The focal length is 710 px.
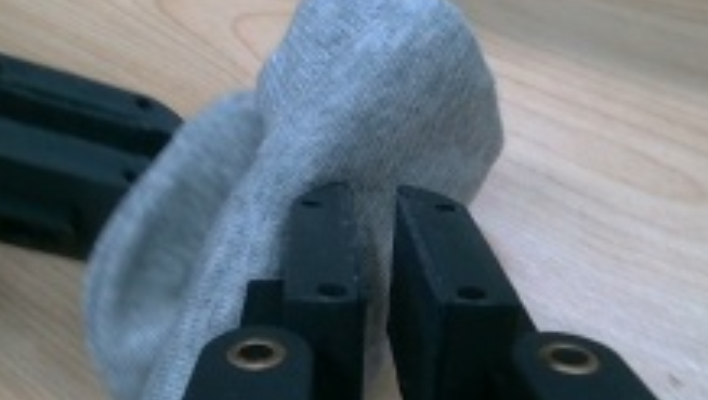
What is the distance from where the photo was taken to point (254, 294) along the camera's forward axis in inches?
3.25

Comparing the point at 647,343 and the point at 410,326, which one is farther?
the point at 647,343

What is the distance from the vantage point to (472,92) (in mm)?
102

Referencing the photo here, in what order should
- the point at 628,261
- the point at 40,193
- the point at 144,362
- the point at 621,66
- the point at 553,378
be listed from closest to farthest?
the point at 553,378, the point at 144,362, the point at 40,193, the point at 628,261, the point at 621,66

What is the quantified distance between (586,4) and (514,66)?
27 mm

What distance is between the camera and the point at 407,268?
0.086m

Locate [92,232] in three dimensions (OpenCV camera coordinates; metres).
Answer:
(-0.046, 0.006, 0.123)

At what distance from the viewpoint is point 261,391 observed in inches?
2.44

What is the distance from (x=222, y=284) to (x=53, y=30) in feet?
0.495

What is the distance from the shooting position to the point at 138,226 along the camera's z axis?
0.327 feet

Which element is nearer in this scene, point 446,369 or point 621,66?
point 446,369

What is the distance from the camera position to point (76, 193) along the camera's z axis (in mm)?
116

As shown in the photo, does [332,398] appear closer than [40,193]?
Yes

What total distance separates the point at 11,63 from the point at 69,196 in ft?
0.105

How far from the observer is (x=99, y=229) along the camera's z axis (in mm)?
120

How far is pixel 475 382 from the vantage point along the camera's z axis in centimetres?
7.4

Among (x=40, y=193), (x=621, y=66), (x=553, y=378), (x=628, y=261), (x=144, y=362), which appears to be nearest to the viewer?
(x=553, y=378)

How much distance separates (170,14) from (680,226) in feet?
0.475

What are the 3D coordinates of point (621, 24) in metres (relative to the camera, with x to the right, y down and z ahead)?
(0.064, -0.042, 0.174)

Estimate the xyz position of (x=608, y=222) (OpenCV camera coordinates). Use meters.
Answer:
(0.051, 0.005, 0.144)

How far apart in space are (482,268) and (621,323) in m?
0.065

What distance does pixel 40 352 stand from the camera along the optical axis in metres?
0.144

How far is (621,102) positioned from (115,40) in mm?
136
